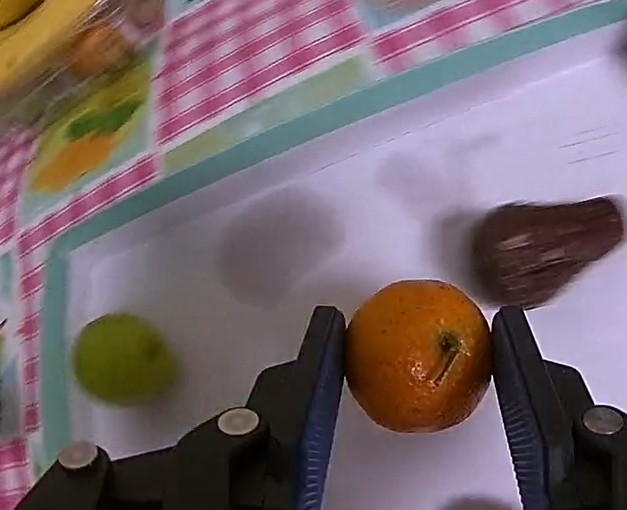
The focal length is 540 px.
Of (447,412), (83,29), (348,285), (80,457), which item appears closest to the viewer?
(80,457)

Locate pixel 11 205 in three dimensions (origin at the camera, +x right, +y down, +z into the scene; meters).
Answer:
(-0.207, -0.026, 0.321)

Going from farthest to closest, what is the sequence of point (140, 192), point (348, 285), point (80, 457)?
point (140, 192) > point (348, 285) > point (80, 457)

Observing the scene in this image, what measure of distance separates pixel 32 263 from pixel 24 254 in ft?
0.039

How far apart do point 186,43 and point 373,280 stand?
205mm

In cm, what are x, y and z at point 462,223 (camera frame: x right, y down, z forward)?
(5.3, -1.1, 18.7)

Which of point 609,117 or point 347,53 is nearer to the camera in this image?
point 609,117

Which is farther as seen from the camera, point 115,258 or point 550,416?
point 115,258

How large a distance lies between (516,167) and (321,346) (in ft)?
0.388

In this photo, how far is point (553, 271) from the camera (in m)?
0.143

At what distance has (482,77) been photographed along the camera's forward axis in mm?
191

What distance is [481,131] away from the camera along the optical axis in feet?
0.645

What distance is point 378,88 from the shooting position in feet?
0.639

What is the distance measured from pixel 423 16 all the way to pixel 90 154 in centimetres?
20.7

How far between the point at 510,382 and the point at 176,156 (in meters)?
0.208

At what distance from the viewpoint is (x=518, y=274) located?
144 mm

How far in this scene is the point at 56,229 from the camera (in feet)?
0.943

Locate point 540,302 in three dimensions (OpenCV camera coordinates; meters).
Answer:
(0.067, 0.015, 0.148)

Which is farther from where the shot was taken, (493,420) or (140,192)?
(140,192)

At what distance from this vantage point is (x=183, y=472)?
0.241ft

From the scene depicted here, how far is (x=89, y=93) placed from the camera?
13.18 inches

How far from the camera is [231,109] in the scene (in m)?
0.255

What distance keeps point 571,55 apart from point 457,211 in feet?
0.262
